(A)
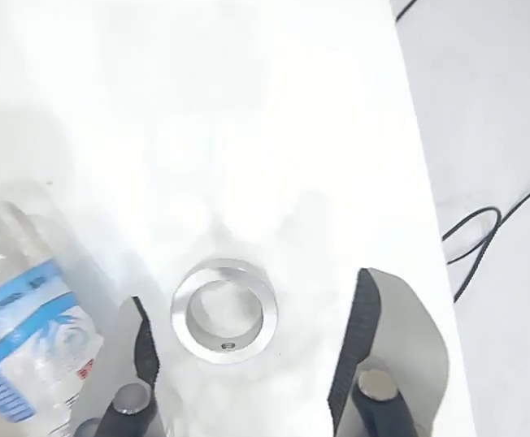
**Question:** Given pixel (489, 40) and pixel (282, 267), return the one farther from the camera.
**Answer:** Pixel (489, 40)

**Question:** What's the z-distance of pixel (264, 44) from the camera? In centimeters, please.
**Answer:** Approx. 17.6 cm

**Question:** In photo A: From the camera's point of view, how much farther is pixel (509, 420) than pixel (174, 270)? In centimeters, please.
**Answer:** Approx. 63.0 cm

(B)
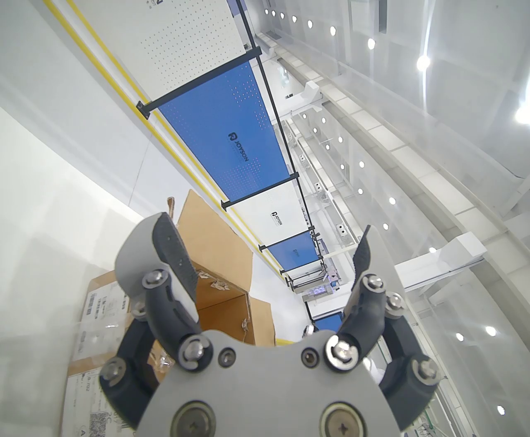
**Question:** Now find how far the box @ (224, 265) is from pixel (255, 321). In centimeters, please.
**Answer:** Approx. 19.6 cm

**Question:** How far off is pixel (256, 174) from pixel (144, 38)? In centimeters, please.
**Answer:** Approx. 161.2 cm

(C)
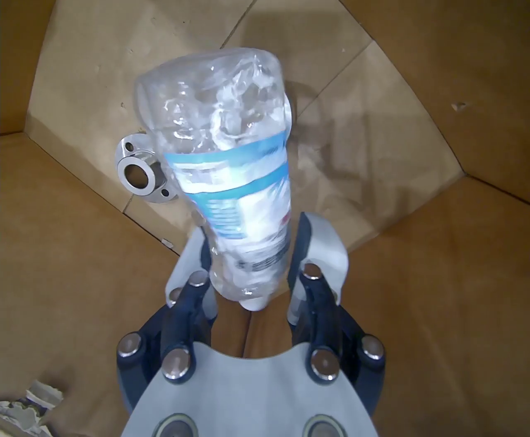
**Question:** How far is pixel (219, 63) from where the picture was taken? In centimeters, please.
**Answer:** Approx. 6.1 cm

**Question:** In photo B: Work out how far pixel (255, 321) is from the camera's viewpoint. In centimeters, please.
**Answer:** Approx. 52.0 cm

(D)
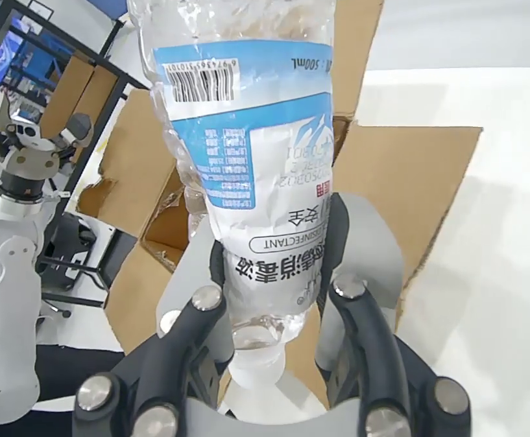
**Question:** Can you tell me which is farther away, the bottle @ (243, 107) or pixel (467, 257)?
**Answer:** Pixel (467, 257)

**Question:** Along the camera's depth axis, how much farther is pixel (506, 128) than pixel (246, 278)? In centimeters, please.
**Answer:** Approx. 23.4 cm

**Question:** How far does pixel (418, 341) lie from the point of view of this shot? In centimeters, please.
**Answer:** Approx. 34.9 cm

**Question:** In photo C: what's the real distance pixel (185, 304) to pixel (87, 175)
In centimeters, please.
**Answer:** Approx. 18.1 cm

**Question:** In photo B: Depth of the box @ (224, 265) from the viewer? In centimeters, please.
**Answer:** Approx. 44.1 cm

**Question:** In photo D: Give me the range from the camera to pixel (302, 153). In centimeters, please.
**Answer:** Approx. 8.8 cm

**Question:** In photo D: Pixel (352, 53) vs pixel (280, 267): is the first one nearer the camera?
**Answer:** No

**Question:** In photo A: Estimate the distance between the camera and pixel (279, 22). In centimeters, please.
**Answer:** Approx. 17.5 cm

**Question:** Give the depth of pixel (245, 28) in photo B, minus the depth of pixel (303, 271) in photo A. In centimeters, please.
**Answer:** 128.3 cm

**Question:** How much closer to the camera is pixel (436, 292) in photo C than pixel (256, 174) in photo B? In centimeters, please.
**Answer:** 244.4 cm

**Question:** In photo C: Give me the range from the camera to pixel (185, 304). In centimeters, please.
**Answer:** Approx. 7.4 cm

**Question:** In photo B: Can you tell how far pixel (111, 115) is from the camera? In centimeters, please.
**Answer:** Approx. 136.5 cm

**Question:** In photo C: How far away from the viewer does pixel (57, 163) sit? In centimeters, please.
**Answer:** Approx. 17.2 cm

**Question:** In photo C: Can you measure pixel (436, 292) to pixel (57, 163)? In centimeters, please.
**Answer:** Approx. 29.9 cm

